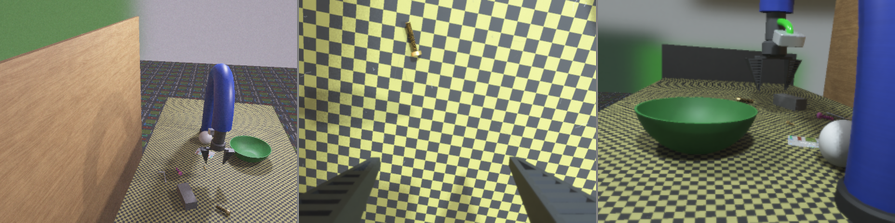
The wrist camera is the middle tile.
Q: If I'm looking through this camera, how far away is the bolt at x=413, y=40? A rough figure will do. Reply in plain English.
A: The distance from the camera to the bolt at x=413, y=40 is 16 centimetres.
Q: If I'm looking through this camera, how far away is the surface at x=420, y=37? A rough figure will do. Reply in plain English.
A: The distance from the camera to the surface at x=420, y=37 is 16 centimetres.
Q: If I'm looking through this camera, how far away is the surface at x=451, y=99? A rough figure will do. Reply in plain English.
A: The distance from the camera to the surface at x=451, y=99 is 18 centimetres.
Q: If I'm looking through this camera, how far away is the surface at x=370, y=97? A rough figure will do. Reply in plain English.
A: The distance from the camera to the surface at x=370, y=97 is 18 centimetres.
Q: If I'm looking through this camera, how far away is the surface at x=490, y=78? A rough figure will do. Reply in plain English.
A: The distance from the camera to the surface at x=490, y=78 is 17 centimetres.
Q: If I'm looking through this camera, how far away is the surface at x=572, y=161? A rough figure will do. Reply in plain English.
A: The distance from the camera to the surface at x=572, y=161 is 19 centimetres.
